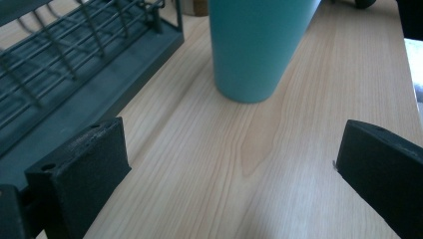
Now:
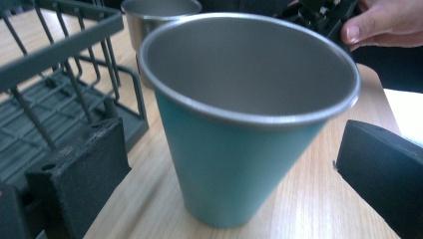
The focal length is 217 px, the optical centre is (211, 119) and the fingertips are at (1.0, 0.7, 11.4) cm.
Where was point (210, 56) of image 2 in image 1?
out of view
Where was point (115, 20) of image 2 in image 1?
out of view
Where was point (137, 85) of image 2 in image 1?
[178, 1]
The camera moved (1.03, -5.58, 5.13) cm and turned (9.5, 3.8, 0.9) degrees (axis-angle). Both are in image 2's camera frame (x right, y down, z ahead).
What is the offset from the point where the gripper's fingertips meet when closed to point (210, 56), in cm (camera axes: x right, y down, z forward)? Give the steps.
In image 1: out of view, so can't triangulate
Estimated depth ≈ 13.3 cm
Right of the camera = (x - centre x) × depth / focal length = (210 - 211) × 13.3 / 217 = -0.1 cm
Down from the camera = (y - centre y) × depth / focal length = (56 - 119) × 13.3 / 217 = -3.9 cm
Offset = (right, down, depth) - fingertips = (-0.1, -3.9, 13.3) - (1.0, 0.7, 11.4) = (-1.1, -4.6, 1.9) cm
Would closing now pinch that exact spot? no
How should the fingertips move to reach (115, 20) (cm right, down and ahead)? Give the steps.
In image 1: out of view, so can't triangulate
Estimated depth ≈ 13.0 cm
Right of the camera = (x - centre x) × depth / focal length = (115 - 211) × 13.0 / 217 = -5.8 cm
Down from the camera = (y - centre y) × depth / focal length = (20 - 119) × 13.0 / 217 = -5.9 cm
Offset = (right, down, depth) - fingertips = (-5.8, -5.9, 13.0) - (1.0, 0.7, 11.4) = (-6.8, -6.6, 1.6) cm
Would closing now pinch that exact spot? no
